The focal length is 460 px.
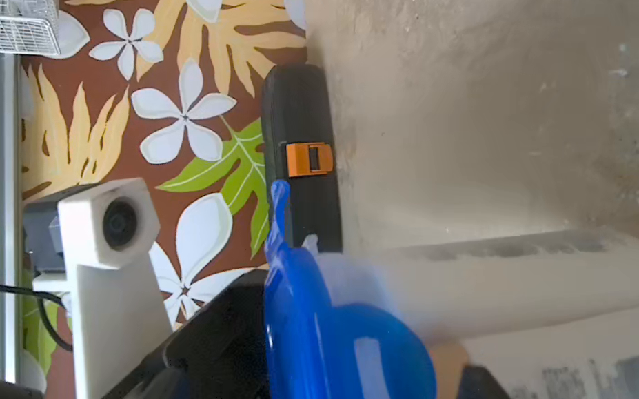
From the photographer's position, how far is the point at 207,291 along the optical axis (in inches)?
27.52

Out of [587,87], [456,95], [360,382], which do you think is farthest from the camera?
[456,95]

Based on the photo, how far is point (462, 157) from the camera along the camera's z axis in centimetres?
30.5

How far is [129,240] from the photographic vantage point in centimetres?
20.9

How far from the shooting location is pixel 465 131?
0.30m

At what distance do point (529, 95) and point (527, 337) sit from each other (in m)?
0.14

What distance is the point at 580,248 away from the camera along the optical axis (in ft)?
0.54

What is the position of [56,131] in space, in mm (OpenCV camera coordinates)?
(-362, -89, 630)

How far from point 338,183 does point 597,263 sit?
414 millimetres

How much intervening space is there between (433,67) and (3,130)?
1.815 ft

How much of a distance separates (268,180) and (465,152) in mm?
368

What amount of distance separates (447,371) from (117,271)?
0.15m

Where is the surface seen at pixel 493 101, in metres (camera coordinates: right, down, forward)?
(0.102, -0.054, 0.267)

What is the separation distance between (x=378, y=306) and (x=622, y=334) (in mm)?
77

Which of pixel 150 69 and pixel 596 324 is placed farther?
pixel 150 69

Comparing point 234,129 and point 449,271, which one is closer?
point 449,271

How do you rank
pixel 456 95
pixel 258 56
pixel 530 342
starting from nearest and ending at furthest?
pixel 530 342, pixel 456 95, pixel 258 56

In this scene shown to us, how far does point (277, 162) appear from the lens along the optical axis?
0.58 meters

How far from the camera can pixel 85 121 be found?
25.17 inches

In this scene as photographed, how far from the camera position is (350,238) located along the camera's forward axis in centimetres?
54.1

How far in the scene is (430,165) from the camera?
348 millimetres

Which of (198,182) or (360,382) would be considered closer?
(360,382)

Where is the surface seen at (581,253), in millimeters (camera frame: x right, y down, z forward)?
(89, 16, 162)
